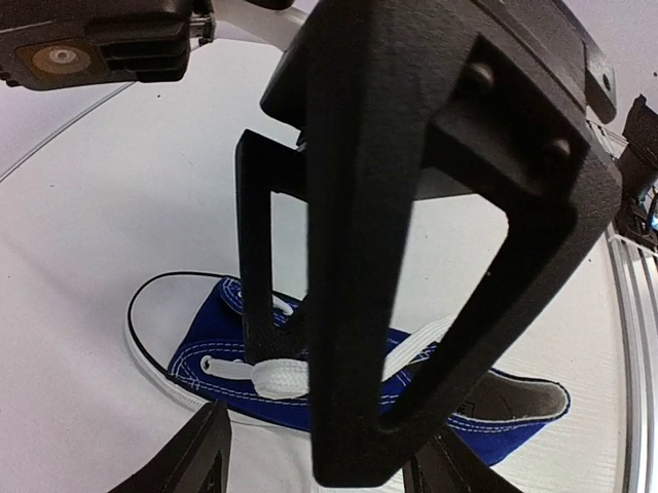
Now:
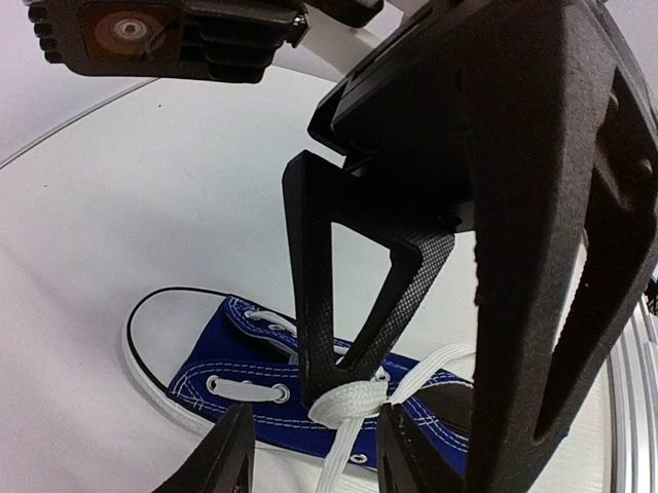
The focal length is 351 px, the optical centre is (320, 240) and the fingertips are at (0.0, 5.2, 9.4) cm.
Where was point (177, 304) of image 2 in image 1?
[173, 289]
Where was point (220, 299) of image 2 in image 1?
[215, 281]
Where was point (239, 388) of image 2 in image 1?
[230, 367]
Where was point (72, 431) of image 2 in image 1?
[84, 415]
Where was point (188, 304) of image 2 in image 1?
[183, 288]
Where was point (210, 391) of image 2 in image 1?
[204, 371]
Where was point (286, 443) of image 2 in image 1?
[280, 420]
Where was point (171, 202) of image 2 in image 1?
[170, 190]
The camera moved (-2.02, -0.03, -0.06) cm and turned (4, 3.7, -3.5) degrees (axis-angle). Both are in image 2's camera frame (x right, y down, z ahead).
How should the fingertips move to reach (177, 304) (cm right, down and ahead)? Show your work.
Match in image 1: (173, 289)
Lens distortion: small
Corrected for the turn = (173, 289) rotated by (-4, -3.7, 3.5) degrees = (140, 306)
Parallax in x = 140 - 177 = -37 px
Pixels from centre = 140 - 320 = -180 px
Depth = (focal length * move right - pixels from centre * move ahead) / parallax = (351 * (-2.02) - (-180) * (-0.06)) / (-37) = (-709.02 - 10.8) / (-37) = -719.82 / (-37) = 19.5 cm
Right of the camera ≈ -8.5 cm
Down from the camera ≈ 3.8 cm
From the fingertips = (right, down, depth) - fingertips = (-8.5, 3.8, 19.5) - (0.0, 5.2, 9.4) = (-8.5, -1.4, 10.1) cm
Between the fingers? no
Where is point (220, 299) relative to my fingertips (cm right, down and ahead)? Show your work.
Match in image 1: (215, 281)
Lens distortion: small
Corrected for the turn = (215, 281) rotated by (-4, -3.7, 3.5) degrees = (185, 300)
Parallax in x = 185 - 220 = -35 px
Pixels from centre = 185 - 320 = -135 px
Depth = (focal length * move right - pixels from centre * move ahead) / parallax = (351 * (-2.02) - (-135) * (-0.06)) / (-35) = (-709.02 - 8.1) / (-35) = -717.12 / (-35) = 20.5 cm
Right of the camera ≈ -6.0 cm
Down from the camera ≈ 3.6 cm
From the fingertips = (right, down, depth) - fingertips = (-6.0, 3.6, 20.5) - (0.0, 5.2, 9.4) = (-6.0, -1.6, 11.1) cm
Between the fingers? no
